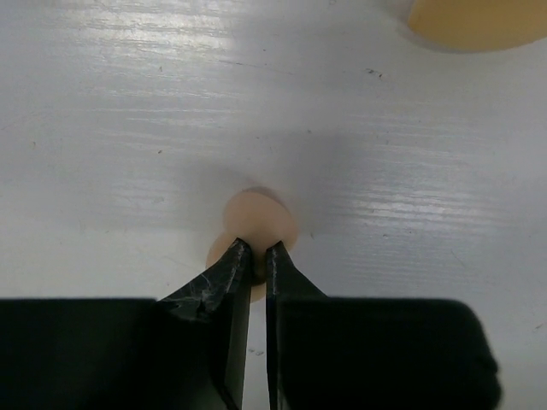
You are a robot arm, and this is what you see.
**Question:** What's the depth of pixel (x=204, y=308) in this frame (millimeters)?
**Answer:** 72

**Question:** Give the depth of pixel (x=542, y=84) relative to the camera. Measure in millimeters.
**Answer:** 136

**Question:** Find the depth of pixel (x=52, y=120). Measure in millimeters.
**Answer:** 138

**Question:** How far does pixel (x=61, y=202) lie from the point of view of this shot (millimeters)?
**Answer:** 154

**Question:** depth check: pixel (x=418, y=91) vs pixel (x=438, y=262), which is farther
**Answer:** pixel (x=438, y=262)

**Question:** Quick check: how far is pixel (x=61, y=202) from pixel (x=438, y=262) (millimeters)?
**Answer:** 187

